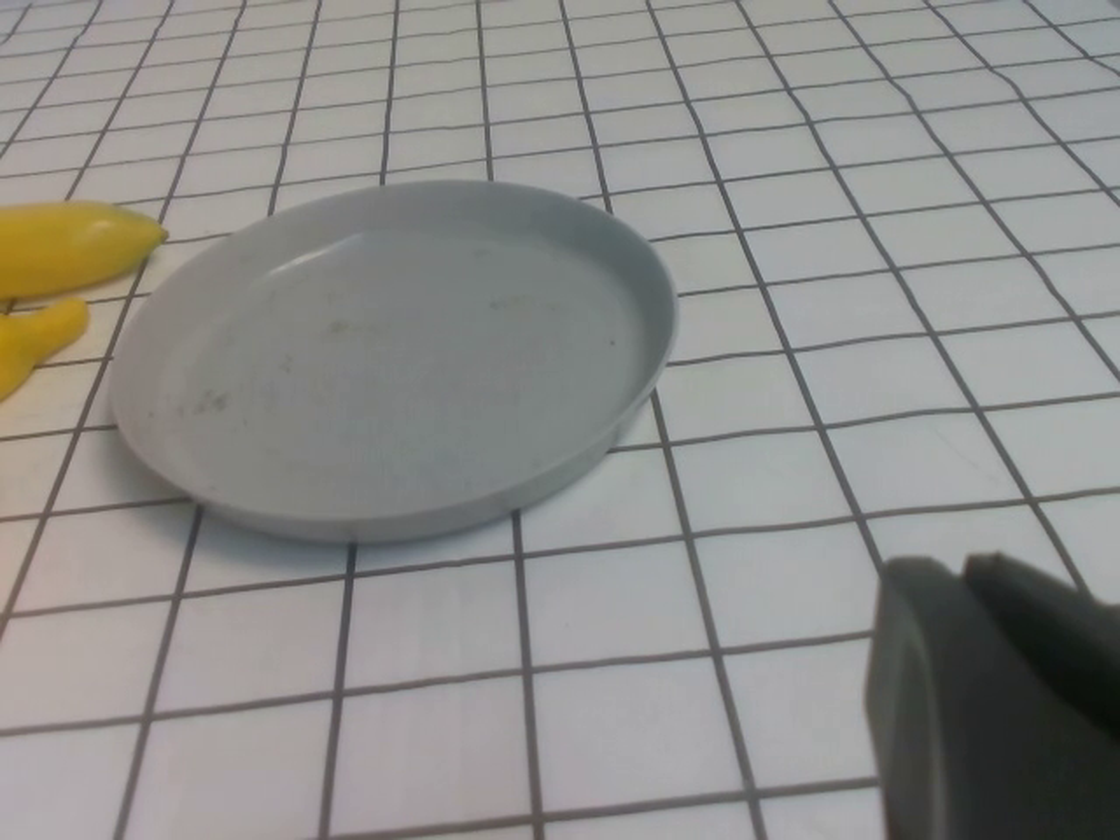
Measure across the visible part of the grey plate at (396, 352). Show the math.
Physical size: about 18.4 cm
Opposite edges: (114, 416), (676, 310)
Size in the image = sqrt((676 - 114)^2 + (416 - 310)^2) = 572 px
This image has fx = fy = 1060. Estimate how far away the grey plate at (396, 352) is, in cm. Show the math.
Depth = focal length * physical size / size in the image = 1060 * 18.4 / 572 = 34.1 cm
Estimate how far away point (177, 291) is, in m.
0.383
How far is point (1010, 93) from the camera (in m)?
0.494
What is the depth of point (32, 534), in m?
0.322
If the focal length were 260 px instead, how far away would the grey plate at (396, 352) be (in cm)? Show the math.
Depth = focal length * physical size / size in the image = 260 * 18.4 / 572 = 8.4 cm
